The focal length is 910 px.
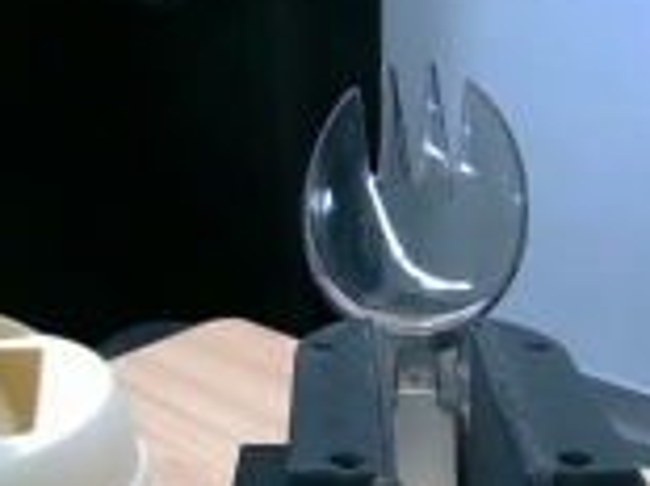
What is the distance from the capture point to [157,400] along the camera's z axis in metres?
0.658

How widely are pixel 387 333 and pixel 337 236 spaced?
1.4cm

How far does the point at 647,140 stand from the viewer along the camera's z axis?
1.554 m

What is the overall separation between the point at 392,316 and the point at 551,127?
164.5cm

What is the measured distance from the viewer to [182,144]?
1.730 meters

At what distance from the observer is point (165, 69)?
1.686 metres

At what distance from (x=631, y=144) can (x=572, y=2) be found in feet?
0.863

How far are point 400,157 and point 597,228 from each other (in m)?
1.620

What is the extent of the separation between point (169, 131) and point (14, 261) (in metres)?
0.368

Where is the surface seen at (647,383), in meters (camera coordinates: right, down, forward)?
(0.601, 0.262, 1.662)

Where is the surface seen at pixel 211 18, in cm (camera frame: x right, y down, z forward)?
(-20.5, -40.4, 171.9)

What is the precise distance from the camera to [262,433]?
0.603 meters

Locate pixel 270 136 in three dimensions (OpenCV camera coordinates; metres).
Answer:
(-0.098, -0.190, 1.695)

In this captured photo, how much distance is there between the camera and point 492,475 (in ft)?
0.277

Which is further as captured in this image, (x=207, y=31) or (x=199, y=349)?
(x=207, y=31)

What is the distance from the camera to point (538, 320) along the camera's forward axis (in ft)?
5.927

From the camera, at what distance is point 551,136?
168.8 centimetres

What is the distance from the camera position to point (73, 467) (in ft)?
0.940

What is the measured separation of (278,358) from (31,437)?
43.4 cm
